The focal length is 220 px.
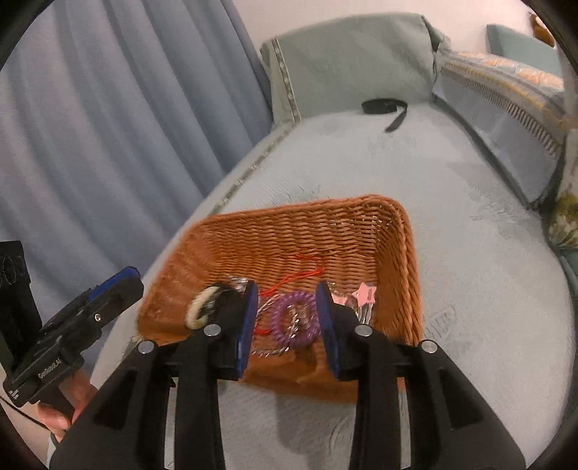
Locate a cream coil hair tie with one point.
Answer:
(199, 307)

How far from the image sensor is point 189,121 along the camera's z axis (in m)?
0.59

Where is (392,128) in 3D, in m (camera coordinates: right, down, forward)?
(0.286, -0.293, 0.515)

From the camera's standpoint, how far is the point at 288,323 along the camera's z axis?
0.629 ft

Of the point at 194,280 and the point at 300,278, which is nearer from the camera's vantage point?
the point at 300,278

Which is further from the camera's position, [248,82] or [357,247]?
[248,82]

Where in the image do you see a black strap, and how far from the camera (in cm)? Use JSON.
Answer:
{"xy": [383, 109], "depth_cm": 67.9}

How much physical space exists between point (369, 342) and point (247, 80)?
109.5 cm

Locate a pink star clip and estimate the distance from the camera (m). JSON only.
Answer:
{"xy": [365, 293], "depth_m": 0.190}

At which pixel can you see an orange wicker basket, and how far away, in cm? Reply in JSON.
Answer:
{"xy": [408, 253], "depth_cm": 15.7}

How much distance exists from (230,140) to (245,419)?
2.702ft

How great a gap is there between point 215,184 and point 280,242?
540 mm

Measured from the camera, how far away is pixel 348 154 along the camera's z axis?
0.47m

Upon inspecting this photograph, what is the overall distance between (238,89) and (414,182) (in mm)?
837

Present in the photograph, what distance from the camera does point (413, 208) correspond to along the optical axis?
282 millimetres

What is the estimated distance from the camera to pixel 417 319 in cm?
11.9

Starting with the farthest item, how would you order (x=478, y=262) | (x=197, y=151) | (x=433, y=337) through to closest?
(x=197, y=151) → (x=478, y=262) → (x=433, y=337)

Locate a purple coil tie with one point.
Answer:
(294, 324)

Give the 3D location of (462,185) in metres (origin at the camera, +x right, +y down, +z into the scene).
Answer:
(0.288, -0.081, 0.279)

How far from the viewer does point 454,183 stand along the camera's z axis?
0.29 m

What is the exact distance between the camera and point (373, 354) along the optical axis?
64mm

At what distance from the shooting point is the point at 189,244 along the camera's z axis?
298 mm
